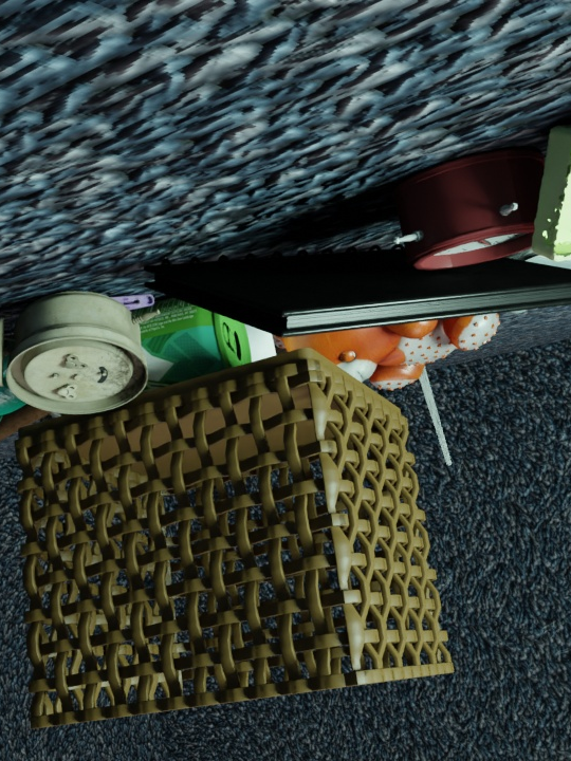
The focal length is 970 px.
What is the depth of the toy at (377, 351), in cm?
84.8
